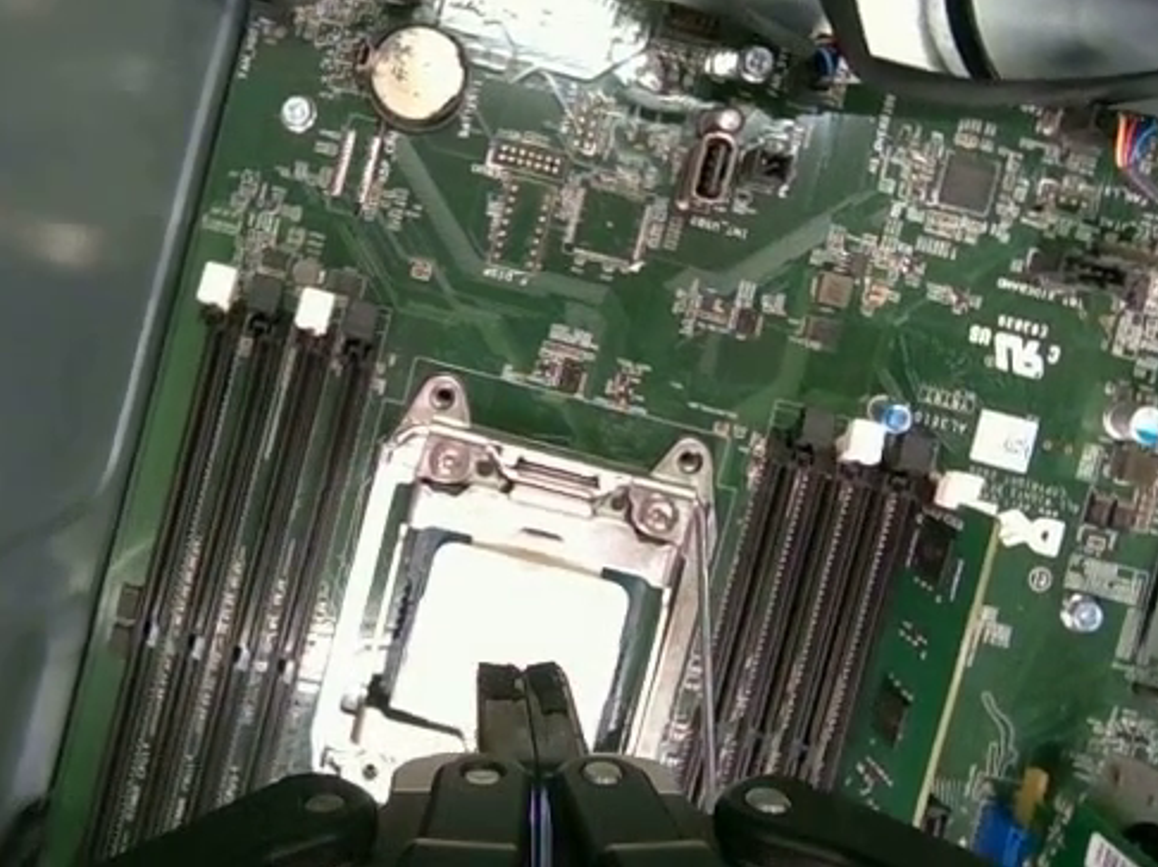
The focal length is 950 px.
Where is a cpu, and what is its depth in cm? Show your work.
Pixel: (506, 630)
Endpoints: (413, 623), (613, 677)
Apparent size = √((613 − 413)² + (677 − 623)²) = 207 px
Actual size ≈ 4.4 cm
Distance = focal length × actual size ÷ apparent size = 950 × 4.4 ÷ 207 = 20.2 cm
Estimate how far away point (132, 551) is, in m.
0.208
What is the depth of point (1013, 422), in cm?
20.6
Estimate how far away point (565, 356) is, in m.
0.207
